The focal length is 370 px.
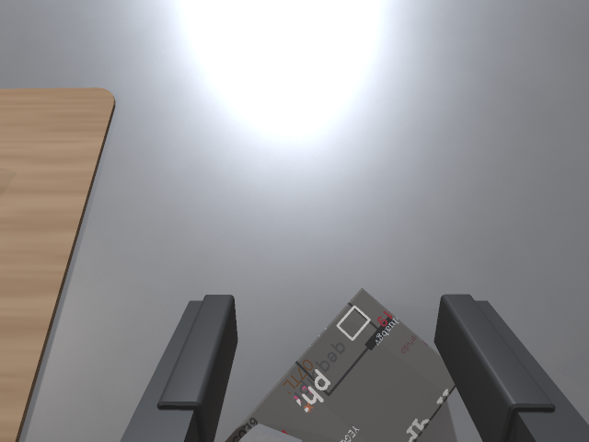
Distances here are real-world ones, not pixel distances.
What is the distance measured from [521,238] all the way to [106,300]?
0.619ft

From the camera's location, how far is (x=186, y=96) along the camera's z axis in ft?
0.698

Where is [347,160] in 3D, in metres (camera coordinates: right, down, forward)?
(0.027, -0.031, 0.190)

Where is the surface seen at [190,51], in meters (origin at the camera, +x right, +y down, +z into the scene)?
(-0.063, -0.104, 0.227)

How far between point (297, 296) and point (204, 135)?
101mm

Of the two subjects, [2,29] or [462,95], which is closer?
[462,95]

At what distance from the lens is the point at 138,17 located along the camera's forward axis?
24.2cm

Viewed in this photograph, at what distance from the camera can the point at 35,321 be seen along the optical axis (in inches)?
6.39

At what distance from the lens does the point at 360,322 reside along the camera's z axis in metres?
0.132

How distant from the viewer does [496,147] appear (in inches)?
7.41

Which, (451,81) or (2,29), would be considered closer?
(451,81)

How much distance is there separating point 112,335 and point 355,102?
0.544 feet

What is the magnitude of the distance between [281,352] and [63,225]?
122 mm

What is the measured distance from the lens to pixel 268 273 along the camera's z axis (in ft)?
0.550

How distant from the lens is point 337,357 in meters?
0.128

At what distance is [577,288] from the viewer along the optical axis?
0.158 m

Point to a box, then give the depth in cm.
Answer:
(357, 382), 12.5 cm

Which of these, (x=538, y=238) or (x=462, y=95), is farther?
(x=462, y=95)
